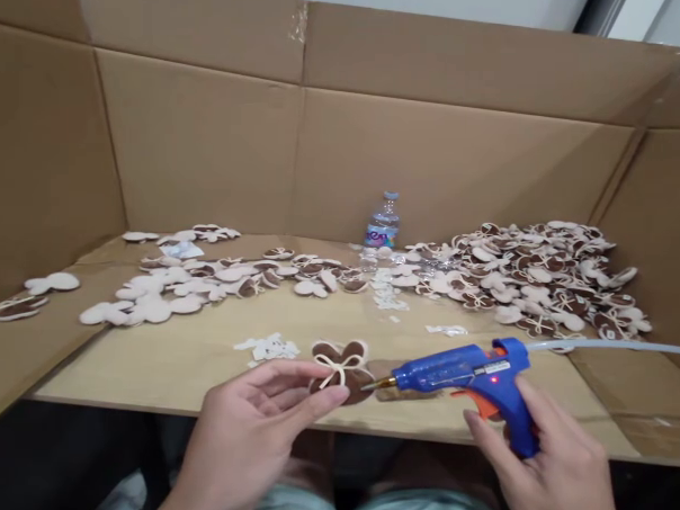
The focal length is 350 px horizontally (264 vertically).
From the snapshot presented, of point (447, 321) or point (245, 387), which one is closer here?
point (245, 387)

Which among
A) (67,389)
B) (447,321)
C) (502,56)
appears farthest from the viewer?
(502,56)

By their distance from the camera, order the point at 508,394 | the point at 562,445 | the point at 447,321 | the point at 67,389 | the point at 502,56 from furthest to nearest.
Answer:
the point at 502,56, the point at 447,321, the point at 67,389, the point at 508,394, the point at 562,445

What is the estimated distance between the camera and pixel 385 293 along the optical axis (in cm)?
66.2

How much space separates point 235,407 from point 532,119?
0.869 meters

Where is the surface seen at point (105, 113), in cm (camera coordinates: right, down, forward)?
(-41.2, -33.2, 65.4)

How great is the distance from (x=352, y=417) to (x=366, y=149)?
690 millimetres

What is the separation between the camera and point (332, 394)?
243mm

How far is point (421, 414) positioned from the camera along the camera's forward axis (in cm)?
38.9

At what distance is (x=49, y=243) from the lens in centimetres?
62.5

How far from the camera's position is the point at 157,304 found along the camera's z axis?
529 millimetres

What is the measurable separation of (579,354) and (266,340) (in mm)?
472

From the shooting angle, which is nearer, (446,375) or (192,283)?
(446,375)

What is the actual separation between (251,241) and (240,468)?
689 millimetres

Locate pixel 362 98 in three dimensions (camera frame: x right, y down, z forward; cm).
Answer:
(5.0, -43.9, 74.9)

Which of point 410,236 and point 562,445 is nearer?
point 562,445

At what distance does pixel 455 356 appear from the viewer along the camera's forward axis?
25.2 cm

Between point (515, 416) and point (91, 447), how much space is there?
0.984 meters

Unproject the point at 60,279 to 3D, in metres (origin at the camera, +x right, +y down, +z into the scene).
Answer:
(-0.422, 0.051, 0.563)

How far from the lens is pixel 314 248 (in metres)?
0.850

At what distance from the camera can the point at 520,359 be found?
9.93 inches

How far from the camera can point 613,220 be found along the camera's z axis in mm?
750

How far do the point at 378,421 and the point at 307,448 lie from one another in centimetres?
15.0
